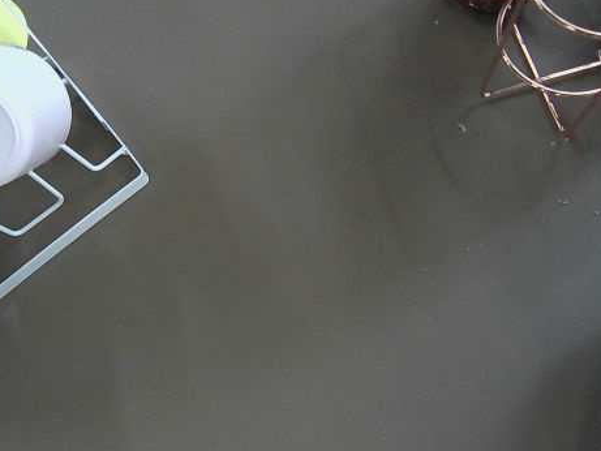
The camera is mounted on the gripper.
the surface at (273, 442) depth from viewpoint = 38 cm
the surface at (318, 181) depth estimate = 42 cm
the surface at (501, 412) z distance from camera = 37 cm
the surface at (576, 391) observed depth = 38 cm
